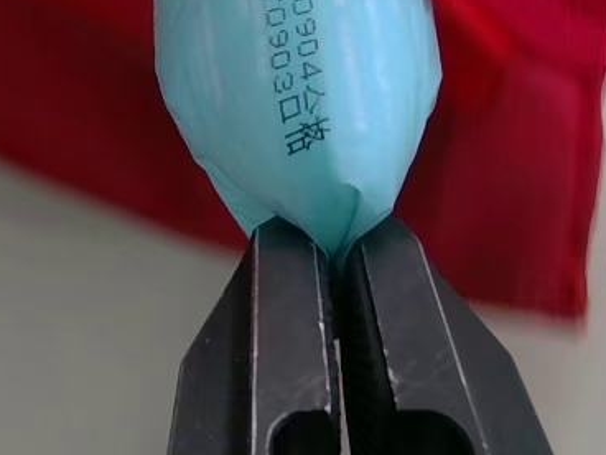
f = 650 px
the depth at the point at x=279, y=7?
Roughly 8.3 centimeters from the viewpoint.
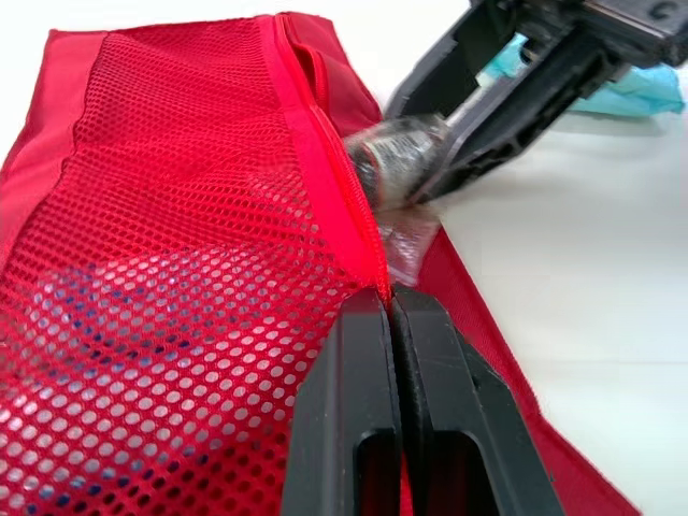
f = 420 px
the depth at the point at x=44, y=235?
Roughly 13.7 centimeters from the viewpoint.
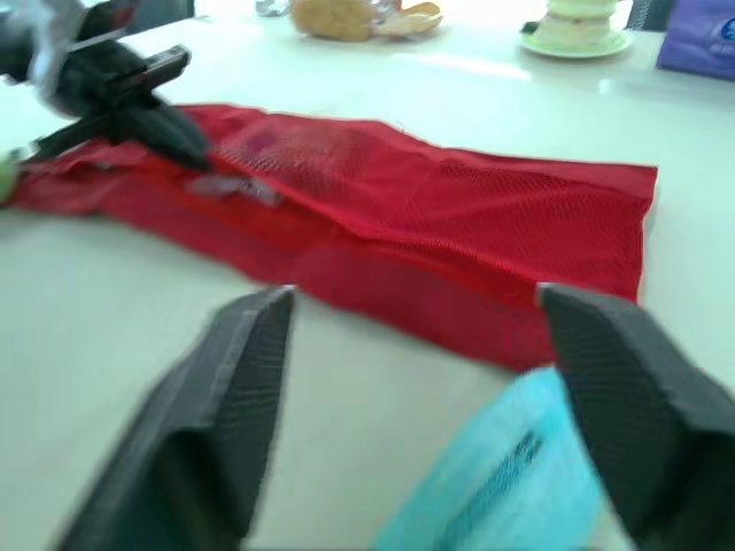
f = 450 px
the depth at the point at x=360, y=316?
Roughly 22.6 centimeters from the viewpoint.
